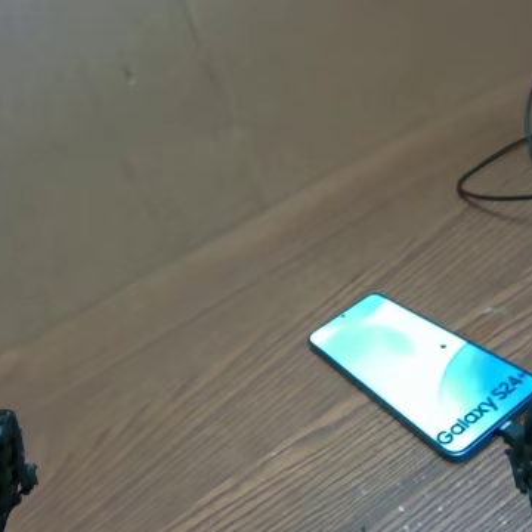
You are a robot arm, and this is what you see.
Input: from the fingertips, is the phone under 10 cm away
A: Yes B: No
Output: B
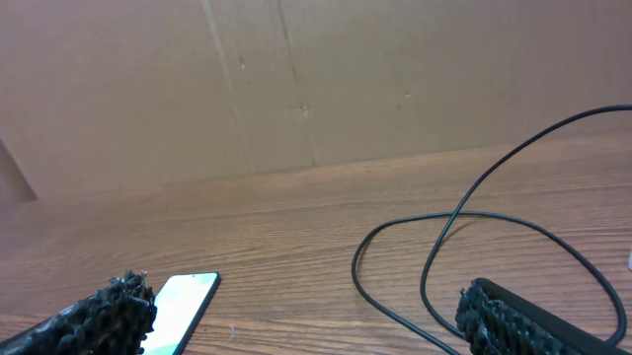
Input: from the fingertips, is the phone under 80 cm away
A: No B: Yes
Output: B
